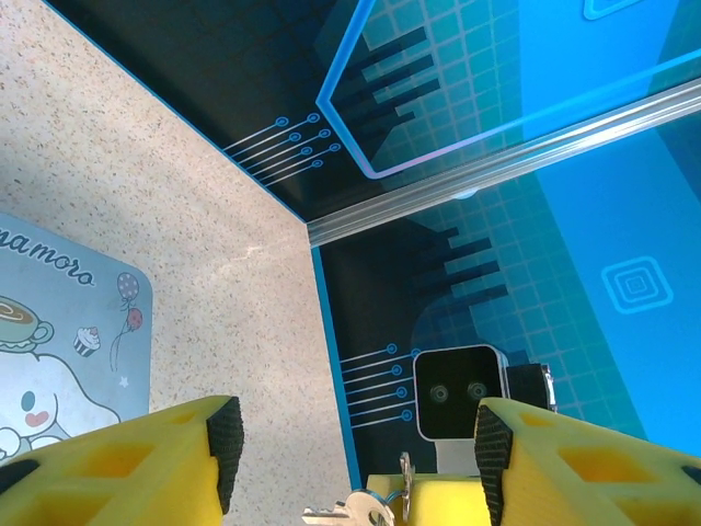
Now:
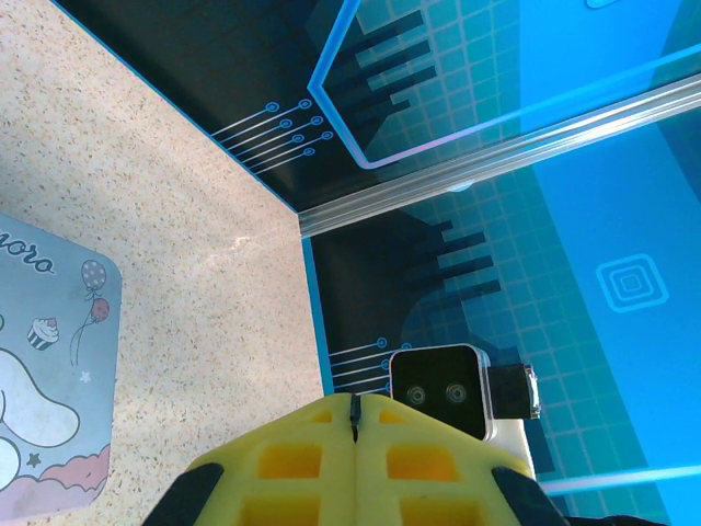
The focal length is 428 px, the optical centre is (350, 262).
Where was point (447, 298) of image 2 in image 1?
[455, 303]
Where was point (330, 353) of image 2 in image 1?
[341, 360]
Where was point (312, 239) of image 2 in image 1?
[321, 248]
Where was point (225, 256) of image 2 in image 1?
[239, 267]
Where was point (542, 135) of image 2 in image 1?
[544, 142]
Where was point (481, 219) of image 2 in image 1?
[486, 225]
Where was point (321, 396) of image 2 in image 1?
[334, 402]
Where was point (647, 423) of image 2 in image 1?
[657, 423]
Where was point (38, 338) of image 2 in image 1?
[83, 345]
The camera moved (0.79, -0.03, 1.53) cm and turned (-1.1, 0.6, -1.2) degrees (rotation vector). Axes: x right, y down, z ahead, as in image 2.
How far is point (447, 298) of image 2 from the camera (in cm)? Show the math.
Same point in image 1: (455, 303)
Lens distortion: small
Without the rotation = (455, 303) rotated by (1.1, -0.6, 1.2) degrees = (449, 297)
Parallax in x = 449 - 447 = 2 px, too small to triangulate
Depth ≈ 70.9 cm
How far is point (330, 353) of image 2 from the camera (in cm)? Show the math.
Same point in image 1: (341, 360)
Lens distortion: small
Without the rotation = (341, 360) rotated by (1.1, -0.6, 1.2) degrees = (335, 351)
Parallax in x = 335 - 330 = 5 px, too small to triangulate
Depth ≈ 75.1 cm
